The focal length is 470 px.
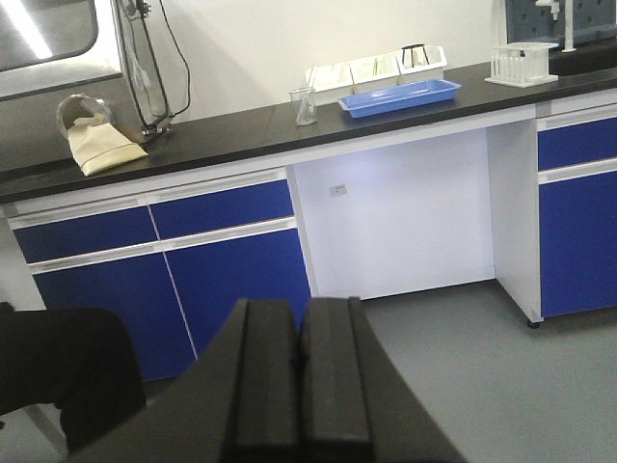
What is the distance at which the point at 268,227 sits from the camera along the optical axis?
130.9 centimetres

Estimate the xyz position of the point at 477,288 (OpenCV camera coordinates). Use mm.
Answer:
(667, 283, 1747)

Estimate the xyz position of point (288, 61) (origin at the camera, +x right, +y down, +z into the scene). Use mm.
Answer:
(-31, -589, 1842)

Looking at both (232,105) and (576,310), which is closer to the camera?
(576,310)

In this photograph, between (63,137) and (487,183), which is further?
(487,183)

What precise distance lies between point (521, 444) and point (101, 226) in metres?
1.197

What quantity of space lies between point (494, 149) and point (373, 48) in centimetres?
62.3

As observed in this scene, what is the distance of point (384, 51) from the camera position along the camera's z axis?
182.0 centimetres

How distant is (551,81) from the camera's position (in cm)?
124.6

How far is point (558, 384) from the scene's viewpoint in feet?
4.155

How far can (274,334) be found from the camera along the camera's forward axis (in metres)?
0.097

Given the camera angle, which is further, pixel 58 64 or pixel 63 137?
pixel 63 137

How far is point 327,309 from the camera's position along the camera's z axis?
102mm

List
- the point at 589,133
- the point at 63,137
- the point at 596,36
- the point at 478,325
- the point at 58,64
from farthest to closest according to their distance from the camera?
1. the point at 596,36
2. the point at 478,325
3. the point at 63,137
4. the point at 58,64
5. the point at 589,133

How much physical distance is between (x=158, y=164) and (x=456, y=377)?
1027 millimetres

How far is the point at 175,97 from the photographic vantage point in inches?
74.42

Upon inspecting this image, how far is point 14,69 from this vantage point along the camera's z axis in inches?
51.34

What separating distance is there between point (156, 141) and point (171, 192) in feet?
1.301

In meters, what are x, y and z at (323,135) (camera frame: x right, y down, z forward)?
(0.068, -0.195, 1.196)

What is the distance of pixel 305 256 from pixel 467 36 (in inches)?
42.88

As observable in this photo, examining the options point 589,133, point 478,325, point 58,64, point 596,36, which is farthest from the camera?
point 596,36

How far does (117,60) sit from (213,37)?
577 millimetres

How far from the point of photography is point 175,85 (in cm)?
187.5
